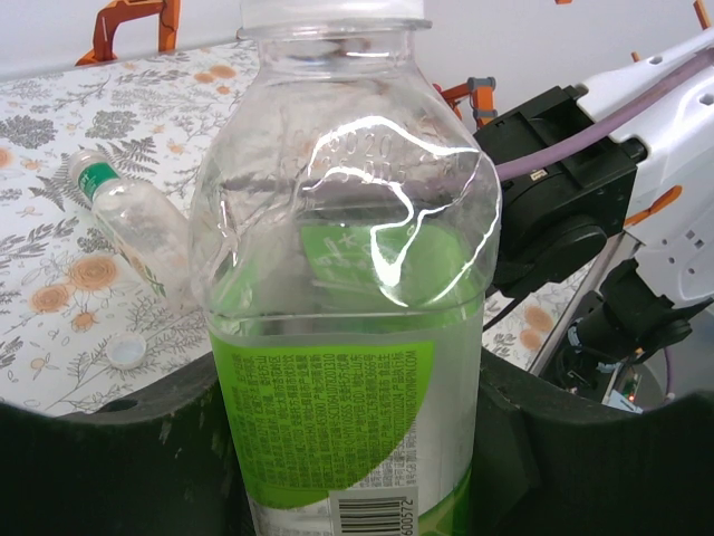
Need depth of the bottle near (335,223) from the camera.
6.7cm
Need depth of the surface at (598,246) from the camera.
20.9cm
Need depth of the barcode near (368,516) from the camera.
8.0cm
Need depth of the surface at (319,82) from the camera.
7.6cm
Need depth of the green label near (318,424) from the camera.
7.3cm
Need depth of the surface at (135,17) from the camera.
65.8cm
